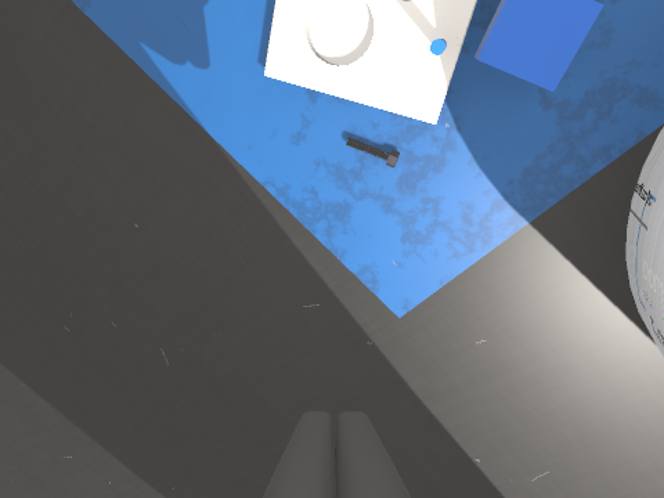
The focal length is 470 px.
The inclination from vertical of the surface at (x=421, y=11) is 90°.
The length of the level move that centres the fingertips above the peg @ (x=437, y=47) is 0.07 m.
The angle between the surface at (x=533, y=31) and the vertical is 90°.
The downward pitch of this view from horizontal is 62°.
